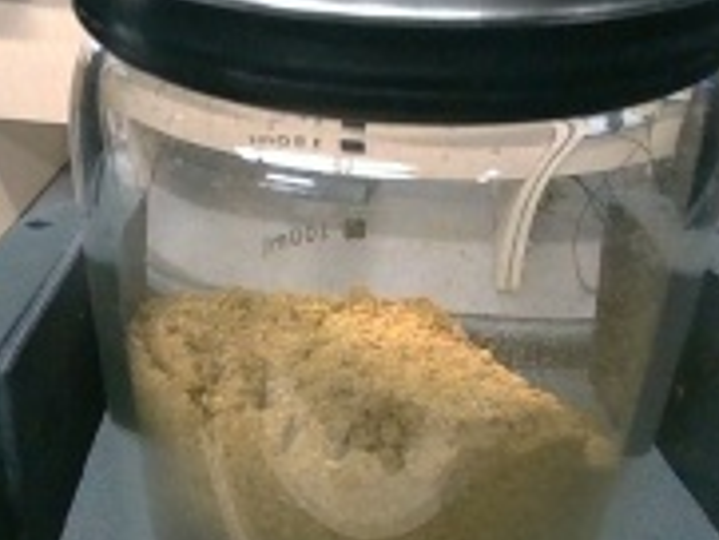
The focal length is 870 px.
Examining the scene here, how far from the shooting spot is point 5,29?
1.586 m

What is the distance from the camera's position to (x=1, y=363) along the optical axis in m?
0.068

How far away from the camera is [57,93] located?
1.650 metres

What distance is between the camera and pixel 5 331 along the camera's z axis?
0.233 ft

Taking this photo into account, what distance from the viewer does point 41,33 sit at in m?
1.585

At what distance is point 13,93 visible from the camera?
5.447 feet

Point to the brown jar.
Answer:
(383, 379)
